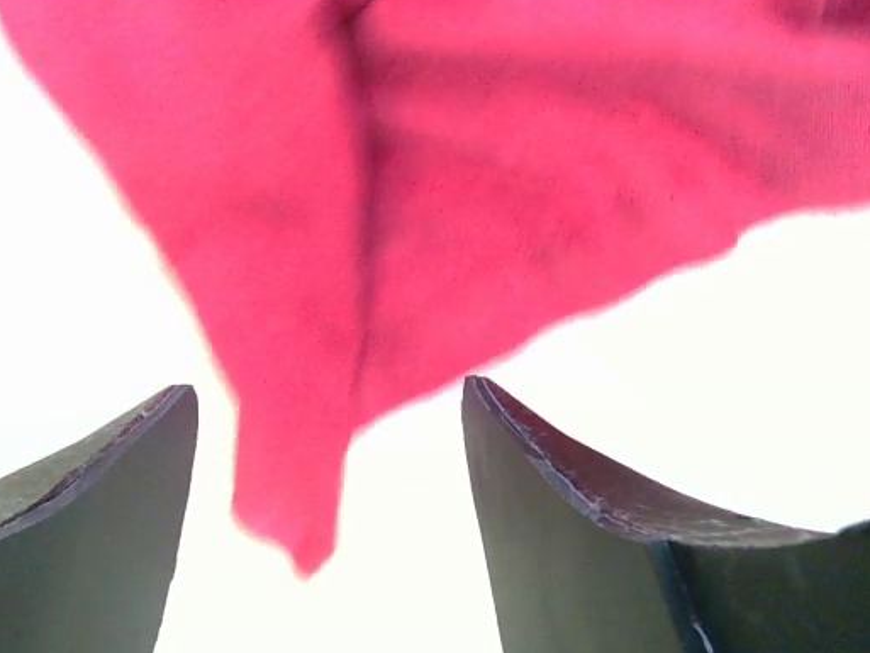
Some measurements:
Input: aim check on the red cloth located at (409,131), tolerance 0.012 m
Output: No
